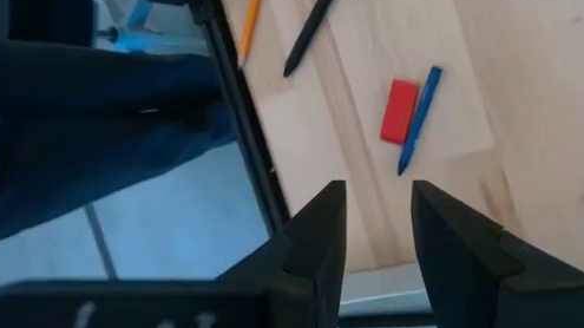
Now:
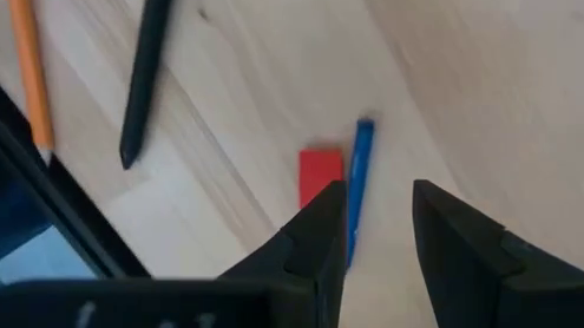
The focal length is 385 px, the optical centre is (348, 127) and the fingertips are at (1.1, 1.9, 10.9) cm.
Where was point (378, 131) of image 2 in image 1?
[443, 75]
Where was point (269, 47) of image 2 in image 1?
[389, 16]
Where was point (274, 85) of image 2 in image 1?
[387, 38]
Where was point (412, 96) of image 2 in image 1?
[469, 56]
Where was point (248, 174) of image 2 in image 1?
[357, 94]
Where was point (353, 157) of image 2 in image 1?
[424, 88]
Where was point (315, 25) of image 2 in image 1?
[419, 6]
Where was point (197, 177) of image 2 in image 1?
[325, 93]
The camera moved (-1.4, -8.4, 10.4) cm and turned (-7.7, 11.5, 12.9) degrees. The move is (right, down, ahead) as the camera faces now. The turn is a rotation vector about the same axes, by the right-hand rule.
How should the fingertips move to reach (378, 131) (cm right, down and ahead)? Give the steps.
Match in image 1: (443, 75)
Lens distortion: small
With the camera's turn undone = (443, 75) rotated by (7.7, -11.5, -12.9) degrees = (346, 12)
Shift in y = 12 - 131 = -119 px
Pixels from centre = 12 - 127 = -115 px
Depth = (focal length * move down - pixels from centre * move ahead) / shift = (385 * (-8.4) - (-115) * 10.4) / (-119) = (-3234 - (-1196)) / (-119) = -2038 / (-119) = 17.1 cm
Right of the camera = (x - centre x) * depth / focal length = (378 - 348) * 17.1 / 385 = 1.3 cm
Down from the camera = (y - centre y) * depth / focal length = (131 - 127) * 17.1 / 385 = 0.2 cm
From the fingertips = (right, down, depth) - fingertips = (1.3, 0.2, 17.1) - (1.1, 1.9, 10.9) = (0.2, -1.7, 6.2) cm
If I closed now, would that point be between the fingertips? no
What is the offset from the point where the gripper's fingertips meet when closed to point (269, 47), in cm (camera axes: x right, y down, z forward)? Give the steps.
Match in image 1: (389, 16)
Lens distortion: small
With the camera's turn undone = (389, 16) rotated by (7.7, -11.5, -12.9) degrees = (279, -41)
Shift in y = -41 - 47 = -88 px
Pixels from centre = -41 - 127 = -168 px
Depth = (focal length * move down - pixels from centre * move ahead) / shift = (385 * (-8.4) - (-168) * 10.4) / (-88) = (-3234 - (-1747.2)) / (-88) = -1486.8 / (-88) = 16.9 cm
Right of the camera = (x - centre x) * depth / focal length = (269 - 348) * 16.9 / 385 = -3.5 cm
Down from the camera = (y - centre y) * depth / focal length = (47 - 127) * 16.9 / 385 = -3.5 cm
From the fingertips = (right, down, depth) - fingertips = (-3.5, -3.5, 16.9) - (1.1, 1.9, 10.9) = (-4.6, -5.4, 6.0) cm
If I closed now, would that point be between the fingertips? no
